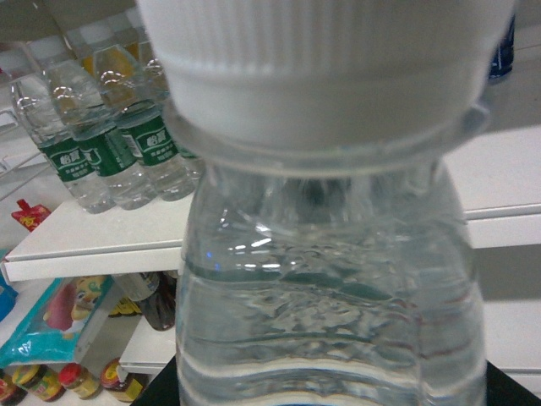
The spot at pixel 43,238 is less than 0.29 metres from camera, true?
Nope.
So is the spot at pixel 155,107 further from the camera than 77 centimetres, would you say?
Nope.
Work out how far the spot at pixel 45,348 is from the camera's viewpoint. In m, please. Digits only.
0.615
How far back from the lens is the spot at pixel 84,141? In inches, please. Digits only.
16.4
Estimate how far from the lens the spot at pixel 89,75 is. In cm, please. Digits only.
39.4
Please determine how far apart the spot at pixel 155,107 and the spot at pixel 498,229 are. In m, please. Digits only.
0.381
